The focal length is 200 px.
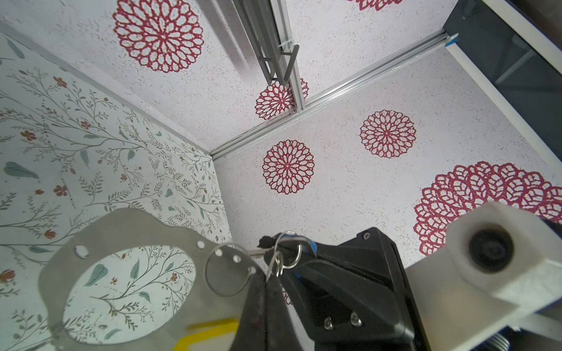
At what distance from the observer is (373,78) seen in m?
0.738

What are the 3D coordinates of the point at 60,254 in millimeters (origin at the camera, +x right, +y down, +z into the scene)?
(-268, 101, 258)

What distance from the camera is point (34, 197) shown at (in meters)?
0.256

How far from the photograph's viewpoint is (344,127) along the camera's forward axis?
743 millimetres

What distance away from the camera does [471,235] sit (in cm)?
10.0

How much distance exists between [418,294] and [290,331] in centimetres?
12.5

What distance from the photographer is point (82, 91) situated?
1.244 ft

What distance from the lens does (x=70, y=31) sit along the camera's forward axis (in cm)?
36.1

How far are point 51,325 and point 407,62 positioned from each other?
3.467 feet

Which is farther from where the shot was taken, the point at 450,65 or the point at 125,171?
the point at 450,65

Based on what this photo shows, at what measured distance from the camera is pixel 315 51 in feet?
1.923

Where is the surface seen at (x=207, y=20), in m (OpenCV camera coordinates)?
(-0.123, -0.310, 0.425)

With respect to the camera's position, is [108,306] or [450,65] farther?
[450,65]

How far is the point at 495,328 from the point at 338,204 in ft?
2.027

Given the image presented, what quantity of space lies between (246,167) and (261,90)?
30.0 cm

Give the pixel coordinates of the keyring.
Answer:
(127, 234)

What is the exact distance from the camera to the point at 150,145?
19.65 inches

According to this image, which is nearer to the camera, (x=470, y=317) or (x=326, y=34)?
(x=470, y=317)
